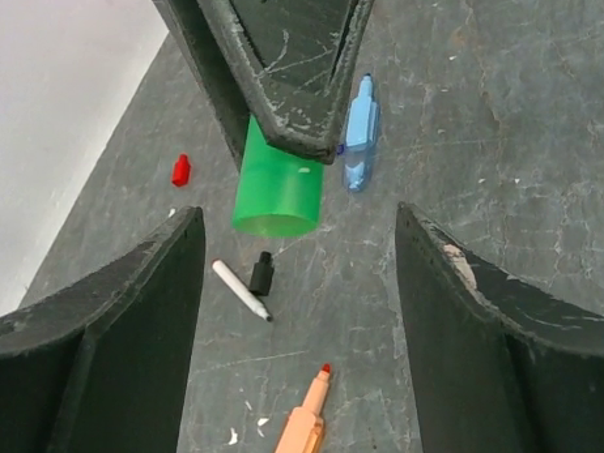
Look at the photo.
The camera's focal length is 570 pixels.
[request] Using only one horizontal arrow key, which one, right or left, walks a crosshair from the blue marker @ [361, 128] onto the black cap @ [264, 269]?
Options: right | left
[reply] left
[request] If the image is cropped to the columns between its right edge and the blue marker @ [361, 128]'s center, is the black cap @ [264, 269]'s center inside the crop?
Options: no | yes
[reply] no
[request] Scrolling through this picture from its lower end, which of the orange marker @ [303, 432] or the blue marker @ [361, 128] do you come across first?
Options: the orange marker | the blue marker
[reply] the orange marker
